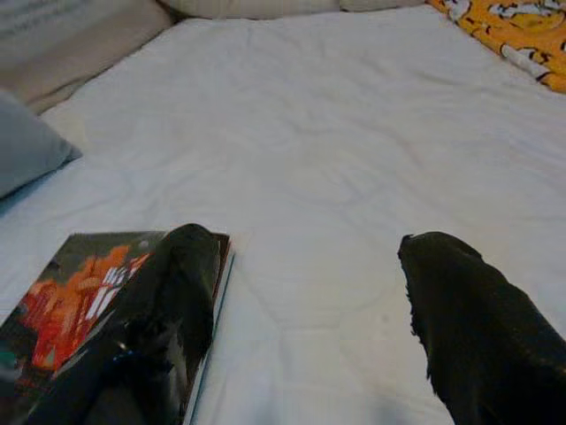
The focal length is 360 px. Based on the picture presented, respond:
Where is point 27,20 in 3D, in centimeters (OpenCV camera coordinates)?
(-43.1, -31.7, 60.1)

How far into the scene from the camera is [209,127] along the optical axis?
48.8 cm

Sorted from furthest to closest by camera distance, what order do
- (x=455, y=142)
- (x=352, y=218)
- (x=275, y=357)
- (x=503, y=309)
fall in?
(x=455, y=142)
(x=352, y=218)
(x=275, y=357)
(x=503, y=309)

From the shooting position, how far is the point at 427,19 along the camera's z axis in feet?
2.668

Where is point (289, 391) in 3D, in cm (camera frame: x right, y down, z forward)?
(0.4, 11.1, 21.7)

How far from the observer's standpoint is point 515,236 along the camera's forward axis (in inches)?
11.82

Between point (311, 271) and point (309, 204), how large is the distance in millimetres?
83

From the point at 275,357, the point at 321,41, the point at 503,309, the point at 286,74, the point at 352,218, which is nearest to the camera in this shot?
the point at 503,309

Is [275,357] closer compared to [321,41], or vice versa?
[275,357]

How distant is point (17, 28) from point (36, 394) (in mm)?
616

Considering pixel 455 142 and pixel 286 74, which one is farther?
pixel 286 74

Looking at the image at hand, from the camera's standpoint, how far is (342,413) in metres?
0.207

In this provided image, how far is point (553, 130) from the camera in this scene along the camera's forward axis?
42.2 centimetres

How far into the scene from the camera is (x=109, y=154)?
0.448m

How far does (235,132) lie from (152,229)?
0.192m

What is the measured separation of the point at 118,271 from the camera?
0.281 metres

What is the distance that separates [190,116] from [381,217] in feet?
1.076

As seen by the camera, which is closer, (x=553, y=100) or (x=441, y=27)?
(x=553, y=100)

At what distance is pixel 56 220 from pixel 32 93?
1.185 feet

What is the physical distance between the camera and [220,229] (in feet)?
1.081

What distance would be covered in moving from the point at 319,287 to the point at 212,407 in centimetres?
11.0

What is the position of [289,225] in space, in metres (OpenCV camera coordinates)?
(0.005, 0.015, 0.329)

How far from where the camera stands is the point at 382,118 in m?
0.477
